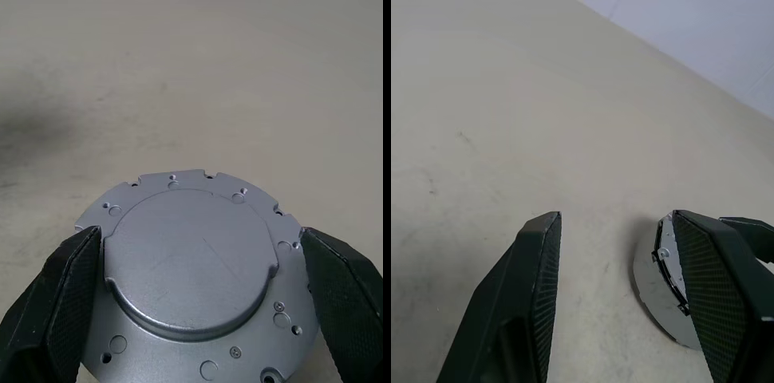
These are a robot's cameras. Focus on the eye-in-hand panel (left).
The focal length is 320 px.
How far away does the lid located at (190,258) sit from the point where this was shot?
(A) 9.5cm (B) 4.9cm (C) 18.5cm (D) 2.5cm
(A) 9.5cm
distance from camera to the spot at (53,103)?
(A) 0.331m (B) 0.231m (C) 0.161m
(B) 0.231m
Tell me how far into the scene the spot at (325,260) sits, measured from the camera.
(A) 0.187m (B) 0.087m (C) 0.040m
(B) 0.087m
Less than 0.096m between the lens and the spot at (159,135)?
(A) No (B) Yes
(A) No
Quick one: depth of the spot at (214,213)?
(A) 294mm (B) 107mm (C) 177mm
(B) 107mm
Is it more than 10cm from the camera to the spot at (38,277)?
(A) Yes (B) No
(B) No
